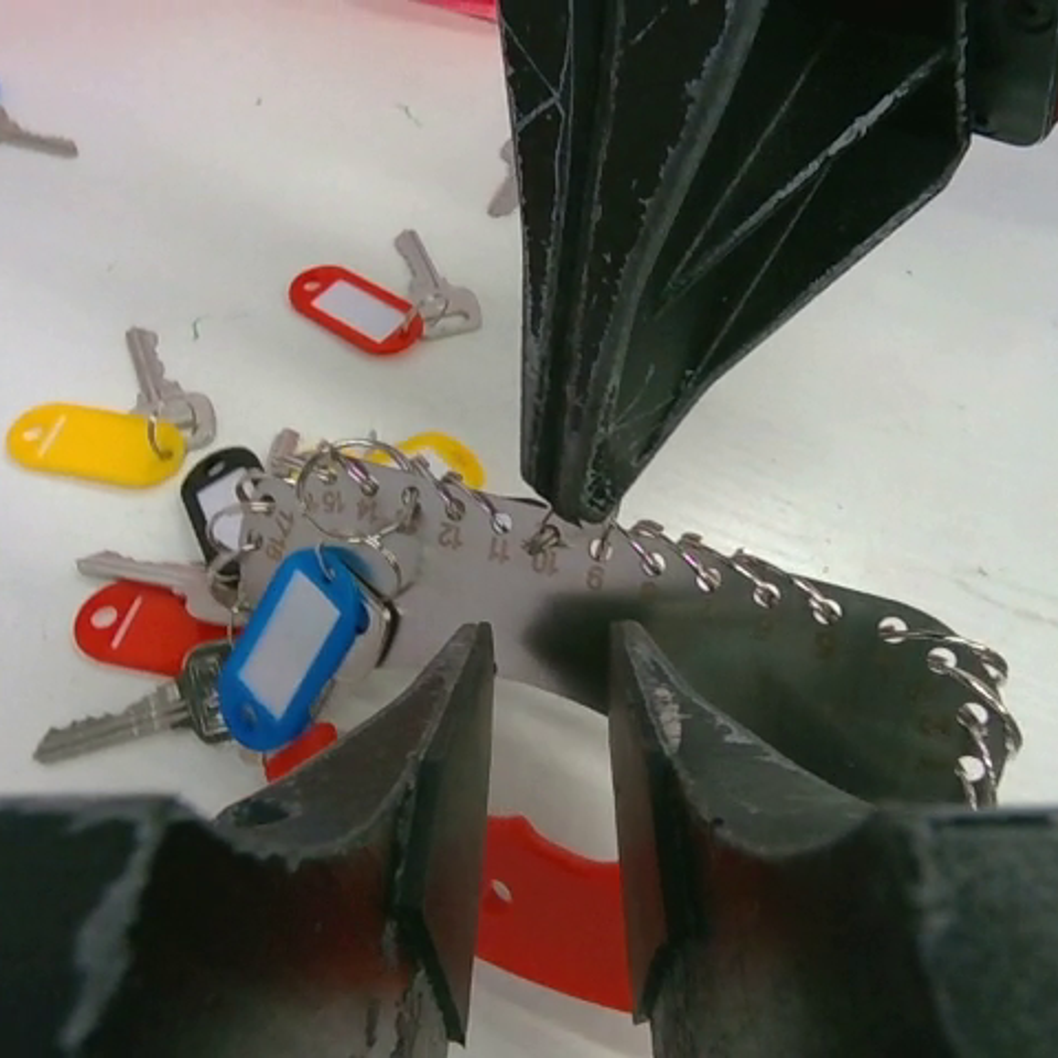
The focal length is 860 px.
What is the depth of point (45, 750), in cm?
18.6
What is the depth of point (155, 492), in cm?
22.7
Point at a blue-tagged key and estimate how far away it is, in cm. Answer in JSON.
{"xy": [307, 622], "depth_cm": 16.9}
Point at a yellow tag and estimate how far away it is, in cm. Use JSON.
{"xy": [56, 439], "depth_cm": 23.0}
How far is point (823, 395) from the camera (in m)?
0.269
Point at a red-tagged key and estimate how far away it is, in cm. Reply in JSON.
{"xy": [364, 314], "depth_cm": 26.8}
